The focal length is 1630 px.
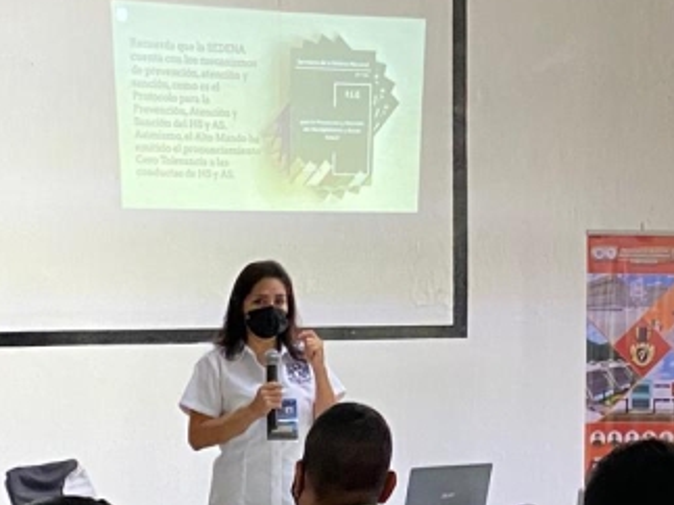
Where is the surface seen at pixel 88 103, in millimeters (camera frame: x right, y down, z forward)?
(-922, -554, 6173)

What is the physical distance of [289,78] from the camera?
21.3ft

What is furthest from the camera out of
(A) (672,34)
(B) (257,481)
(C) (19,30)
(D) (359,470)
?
(A) (672,34)

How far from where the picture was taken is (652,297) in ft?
21.1

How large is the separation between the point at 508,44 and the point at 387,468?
4.14 meters

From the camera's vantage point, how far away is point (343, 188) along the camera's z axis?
6.57 m

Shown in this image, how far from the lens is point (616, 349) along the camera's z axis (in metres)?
6.37

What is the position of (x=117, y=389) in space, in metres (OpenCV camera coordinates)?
(-0.83, 0.52, 6.22)

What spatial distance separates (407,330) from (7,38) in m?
1.95

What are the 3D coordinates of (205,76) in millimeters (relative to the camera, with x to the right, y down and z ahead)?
(-501, -674, 6323)

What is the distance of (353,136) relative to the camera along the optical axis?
6.58 m

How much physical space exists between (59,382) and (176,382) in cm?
45

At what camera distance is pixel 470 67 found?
6784mm

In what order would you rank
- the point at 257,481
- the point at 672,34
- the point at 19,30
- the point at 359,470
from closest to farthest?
the point at 359,470
the point at 257,481
the point at 19,30
the point at 672,34

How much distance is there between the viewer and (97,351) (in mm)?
6186

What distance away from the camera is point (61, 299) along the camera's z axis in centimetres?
613

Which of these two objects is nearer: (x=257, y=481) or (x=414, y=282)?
(x=257, y=481)

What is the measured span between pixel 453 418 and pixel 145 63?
193 centimetres

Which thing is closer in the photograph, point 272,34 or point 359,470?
point 359,470

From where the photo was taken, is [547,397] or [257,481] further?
[547,397]

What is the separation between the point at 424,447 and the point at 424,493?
240 cm

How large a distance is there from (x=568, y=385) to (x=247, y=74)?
6.36 feet

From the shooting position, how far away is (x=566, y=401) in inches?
275
